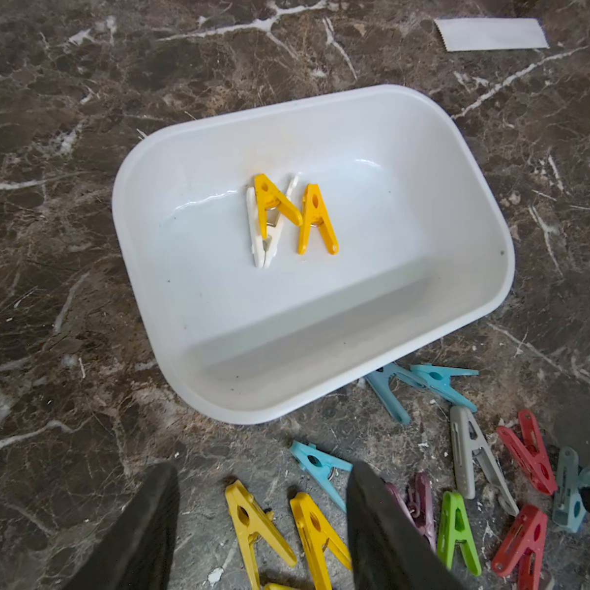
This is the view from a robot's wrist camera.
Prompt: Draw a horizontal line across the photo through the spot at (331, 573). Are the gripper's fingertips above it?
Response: yes

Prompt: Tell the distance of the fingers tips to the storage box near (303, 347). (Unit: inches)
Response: 5.9 inches

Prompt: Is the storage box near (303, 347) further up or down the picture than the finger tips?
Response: up

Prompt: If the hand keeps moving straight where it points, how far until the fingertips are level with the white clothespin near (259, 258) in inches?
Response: 6.5 inches

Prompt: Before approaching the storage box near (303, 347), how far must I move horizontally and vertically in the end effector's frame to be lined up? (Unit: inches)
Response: 1.2 inches right / 2.1 inches down

